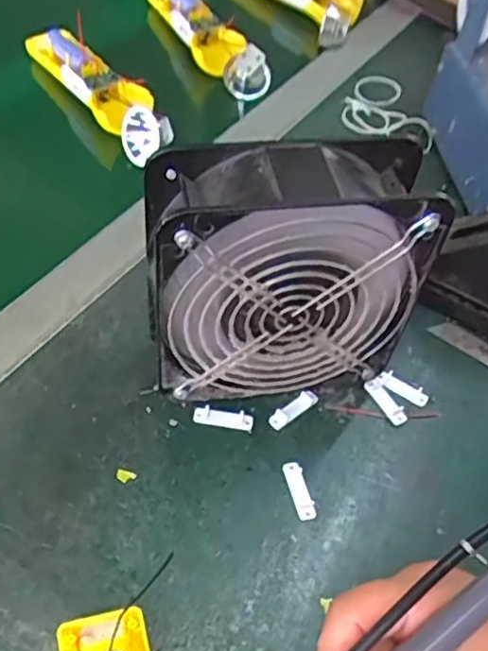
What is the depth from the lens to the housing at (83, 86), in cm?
58.3
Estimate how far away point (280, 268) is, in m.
0.342
